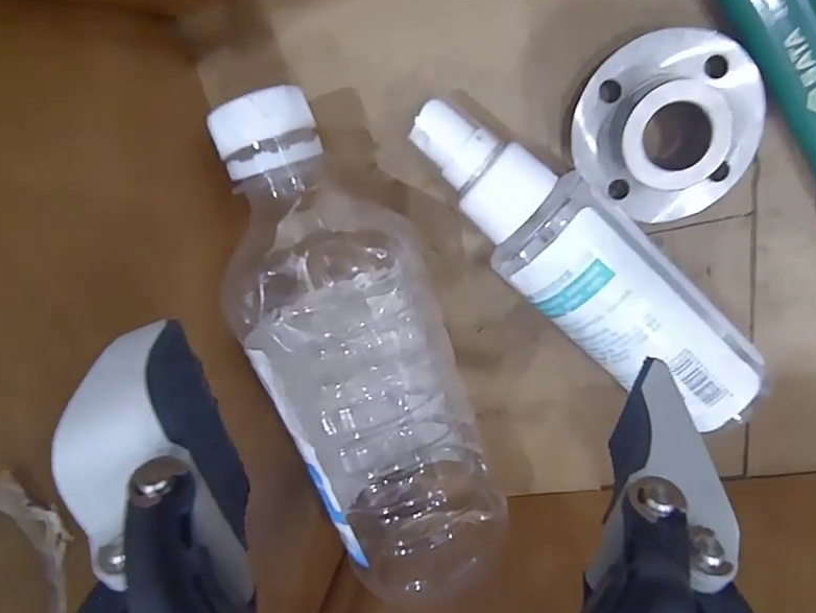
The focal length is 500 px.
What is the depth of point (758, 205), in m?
0.161
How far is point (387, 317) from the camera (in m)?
0.154
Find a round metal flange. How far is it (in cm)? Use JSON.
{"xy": [669, 118], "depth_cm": 15.0}
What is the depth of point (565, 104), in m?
0.161
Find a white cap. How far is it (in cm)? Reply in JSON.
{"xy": [242, 122], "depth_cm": 13.9}
